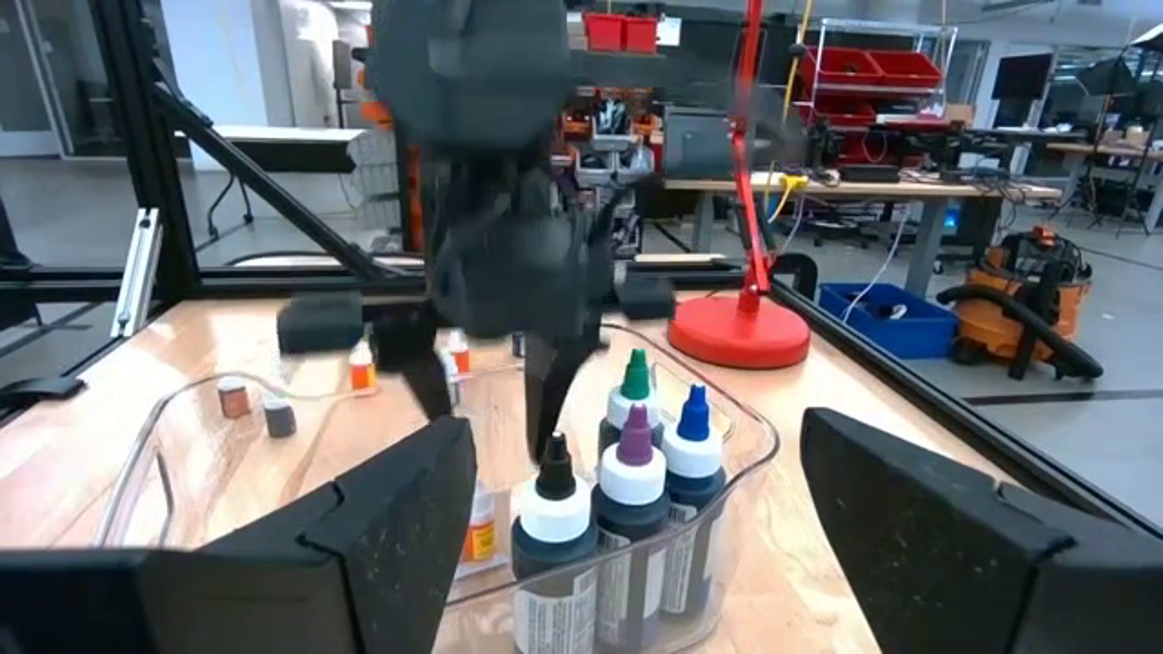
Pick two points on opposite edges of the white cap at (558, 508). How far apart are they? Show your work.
Real size ~ 2.7 cm
Endpoints: (520, 508), (589, 508)
Apparent size = 589 - 520 = 69 px
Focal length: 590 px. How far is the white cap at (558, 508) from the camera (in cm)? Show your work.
Depth = focal length * real size / apparent size = 590 * 2.7 / 69 = 23.1 cm
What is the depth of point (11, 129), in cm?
428.0
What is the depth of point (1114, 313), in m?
3.226
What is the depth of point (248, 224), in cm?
356.1
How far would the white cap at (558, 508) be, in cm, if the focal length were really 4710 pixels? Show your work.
Depth = focal length * real size / apparent size = 4710 * 2.7 / 69 = 184.3 cm
